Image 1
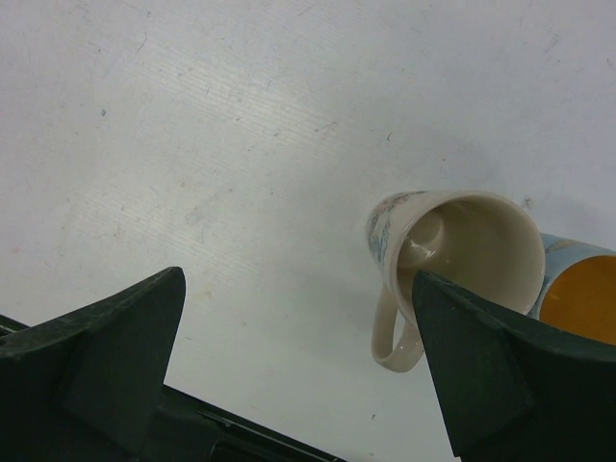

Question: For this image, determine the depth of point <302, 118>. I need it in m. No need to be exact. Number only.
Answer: 0.34

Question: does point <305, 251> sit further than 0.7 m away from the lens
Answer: No

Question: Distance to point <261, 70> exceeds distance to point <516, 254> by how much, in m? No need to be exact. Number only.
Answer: 0.10

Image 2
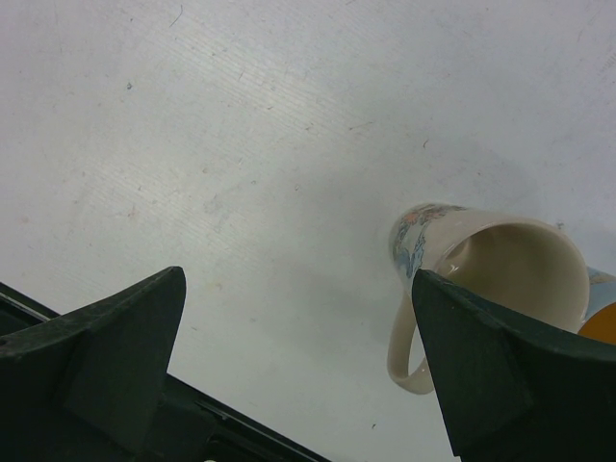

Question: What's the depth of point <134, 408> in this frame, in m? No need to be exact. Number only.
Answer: 0.10

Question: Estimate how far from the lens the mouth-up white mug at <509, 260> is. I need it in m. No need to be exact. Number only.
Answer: 0.27

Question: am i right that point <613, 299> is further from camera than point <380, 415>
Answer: No

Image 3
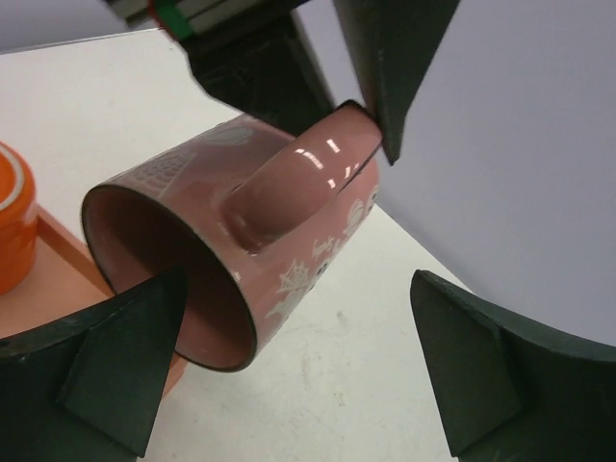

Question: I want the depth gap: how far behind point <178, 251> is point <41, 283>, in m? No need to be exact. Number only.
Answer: 0.12

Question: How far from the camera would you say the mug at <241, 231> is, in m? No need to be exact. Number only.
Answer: 0.11

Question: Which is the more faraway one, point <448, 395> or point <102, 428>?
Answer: point <448, 395>

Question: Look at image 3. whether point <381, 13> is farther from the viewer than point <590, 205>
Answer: No

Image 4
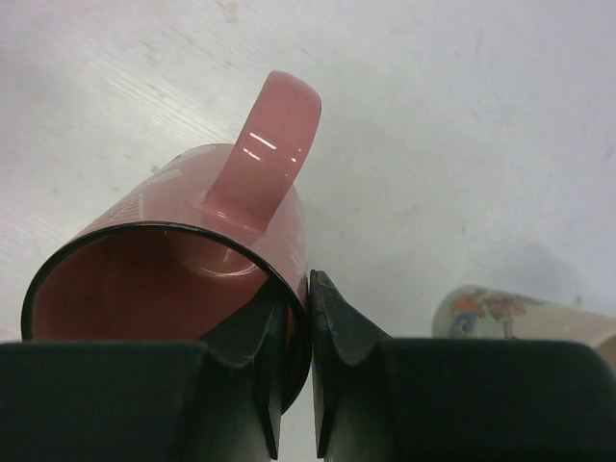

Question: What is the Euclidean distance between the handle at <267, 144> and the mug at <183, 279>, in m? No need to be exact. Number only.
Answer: 0.12

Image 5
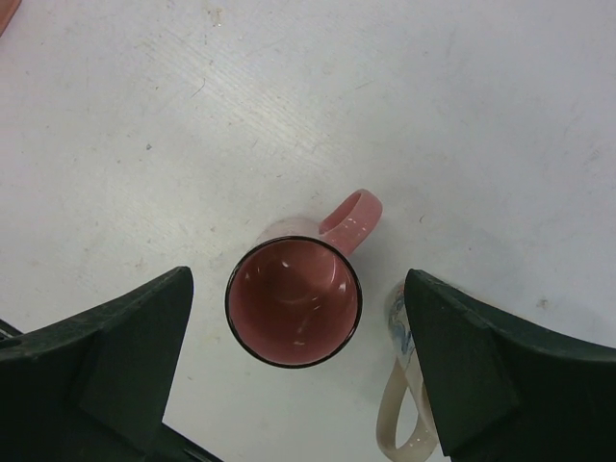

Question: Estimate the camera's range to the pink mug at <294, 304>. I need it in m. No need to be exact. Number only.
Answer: 0.35

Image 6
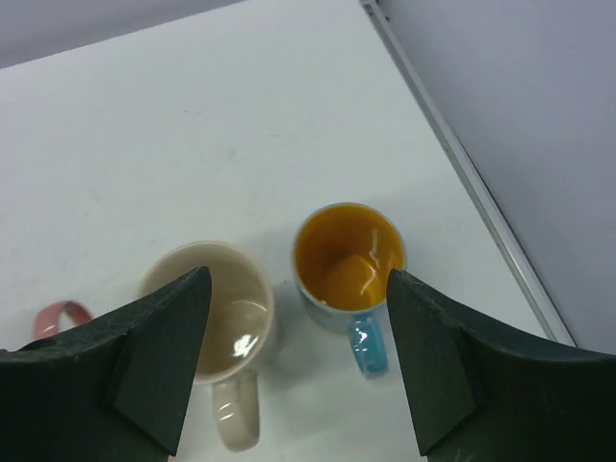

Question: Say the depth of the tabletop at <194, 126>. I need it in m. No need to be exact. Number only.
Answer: 0.46

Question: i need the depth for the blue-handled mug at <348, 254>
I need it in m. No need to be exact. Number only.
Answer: 0.37

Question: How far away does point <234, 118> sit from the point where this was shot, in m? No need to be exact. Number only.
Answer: 0.46

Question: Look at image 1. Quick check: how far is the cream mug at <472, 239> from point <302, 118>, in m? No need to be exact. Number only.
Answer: 0.18

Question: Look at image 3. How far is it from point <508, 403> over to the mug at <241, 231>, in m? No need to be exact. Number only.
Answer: 0.08

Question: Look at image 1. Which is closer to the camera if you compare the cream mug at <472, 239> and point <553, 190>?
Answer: cream mug at <472, 239>

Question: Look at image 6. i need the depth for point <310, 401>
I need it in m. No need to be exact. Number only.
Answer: 0.34

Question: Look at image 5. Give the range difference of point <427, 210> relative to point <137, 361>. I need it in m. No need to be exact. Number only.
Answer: 0.25

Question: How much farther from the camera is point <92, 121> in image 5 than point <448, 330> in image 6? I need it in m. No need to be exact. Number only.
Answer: 0.25

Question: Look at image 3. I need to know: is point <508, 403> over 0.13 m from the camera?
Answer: No

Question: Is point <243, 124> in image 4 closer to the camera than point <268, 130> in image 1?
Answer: Yes

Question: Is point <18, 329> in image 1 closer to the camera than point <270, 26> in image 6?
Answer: Yes

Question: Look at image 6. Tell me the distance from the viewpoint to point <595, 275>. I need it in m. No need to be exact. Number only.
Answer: 0.33

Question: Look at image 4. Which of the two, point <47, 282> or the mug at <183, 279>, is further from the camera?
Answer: mug at <183, 279>

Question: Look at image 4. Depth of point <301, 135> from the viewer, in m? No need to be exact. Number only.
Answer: 0.10

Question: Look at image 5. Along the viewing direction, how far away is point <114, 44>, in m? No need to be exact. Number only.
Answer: 0.33

